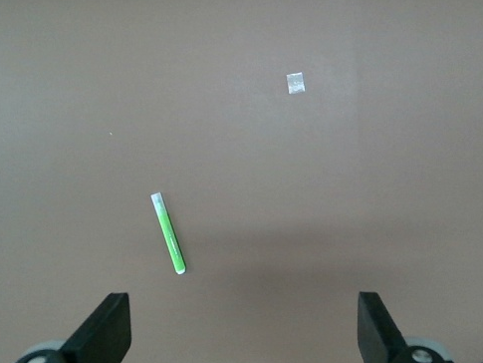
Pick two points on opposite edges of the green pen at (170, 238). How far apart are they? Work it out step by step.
Actual size ≈ 13.3 cm
Edges: (155, 193), (182, 274)
Size in the image = √((182 − 155)² + (274 − 193)²) = 85 px
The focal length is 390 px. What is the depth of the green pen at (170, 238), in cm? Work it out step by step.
Depth = focal length × actual size ÷ size in the image = 390 × 13.3 ÷ 85 = 61.0 cm
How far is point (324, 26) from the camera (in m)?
0.58
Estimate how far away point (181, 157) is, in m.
0.61
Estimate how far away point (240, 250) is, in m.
0.60
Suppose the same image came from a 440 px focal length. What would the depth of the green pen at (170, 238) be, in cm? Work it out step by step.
Depth = focal length × actual size ÷ size in the image = 440 × 13.3 ÷ 85 = 68.8 cm
